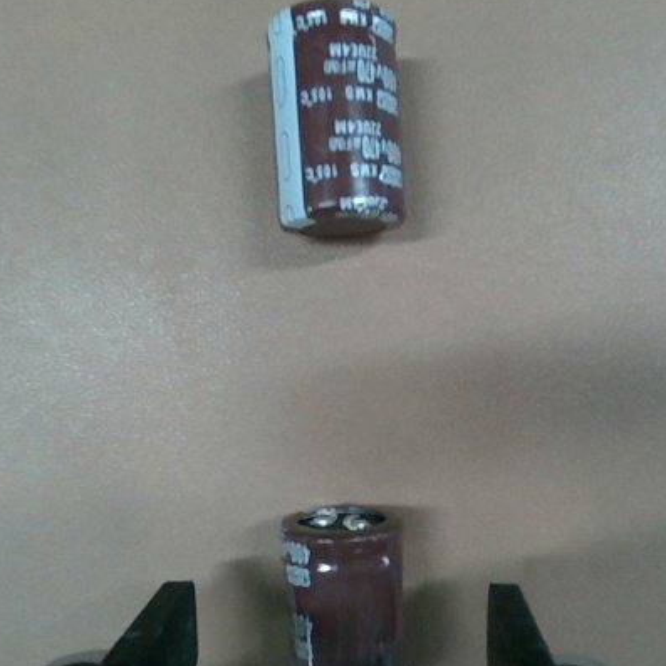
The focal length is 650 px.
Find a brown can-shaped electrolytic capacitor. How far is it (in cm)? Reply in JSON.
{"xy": [343, 639], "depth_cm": 14.5}
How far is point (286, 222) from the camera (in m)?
0.146
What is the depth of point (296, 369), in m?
0.170
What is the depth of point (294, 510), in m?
0.171
